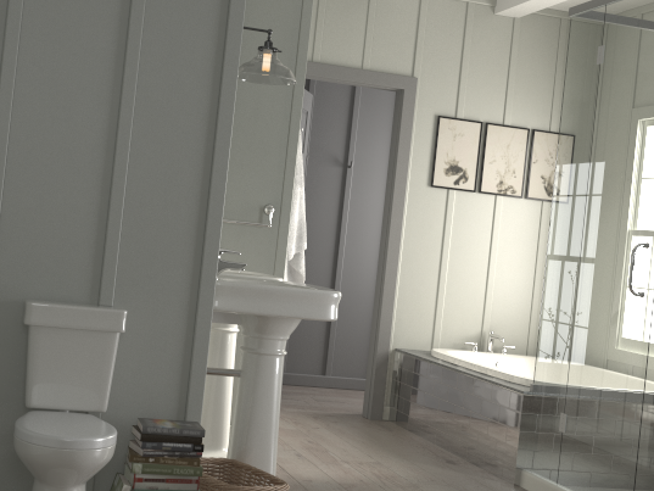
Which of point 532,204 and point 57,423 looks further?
point 532,204

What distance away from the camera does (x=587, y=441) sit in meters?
4.86

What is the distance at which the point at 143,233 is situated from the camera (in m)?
3.63

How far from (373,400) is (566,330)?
6.67ft

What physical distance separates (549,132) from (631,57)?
2.38 m

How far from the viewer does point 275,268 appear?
5.61 metres

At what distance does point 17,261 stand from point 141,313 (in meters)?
0.45

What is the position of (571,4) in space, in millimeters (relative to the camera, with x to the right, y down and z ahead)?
(1572, -1554, 7015)

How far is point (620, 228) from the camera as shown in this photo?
15.7 ft

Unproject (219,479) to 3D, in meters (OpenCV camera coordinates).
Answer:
(-0.41, 0.89, 4.09)

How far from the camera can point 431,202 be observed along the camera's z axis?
6982 millimetres

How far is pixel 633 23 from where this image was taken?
484 cm

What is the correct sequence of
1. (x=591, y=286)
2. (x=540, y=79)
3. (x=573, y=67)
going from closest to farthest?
(x=591, y=286) < (x=573, y=67) < (x=540, y=79)

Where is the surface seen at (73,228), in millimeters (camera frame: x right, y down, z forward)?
(-849, -57, 3560)

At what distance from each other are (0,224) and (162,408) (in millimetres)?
830

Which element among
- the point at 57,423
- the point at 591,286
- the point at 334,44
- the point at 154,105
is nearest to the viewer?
the point at 57,423

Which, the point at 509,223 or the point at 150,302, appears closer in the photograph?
the point at 150,302

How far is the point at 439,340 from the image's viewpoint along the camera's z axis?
23.0 feet

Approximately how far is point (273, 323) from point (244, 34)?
200 centimetres

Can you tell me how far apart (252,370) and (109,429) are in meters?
0.96

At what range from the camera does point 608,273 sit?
484 cm

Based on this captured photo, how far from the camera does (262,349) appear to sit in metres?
4.14

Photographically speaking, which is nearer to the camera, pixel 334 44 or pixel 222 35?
pixel 222 35
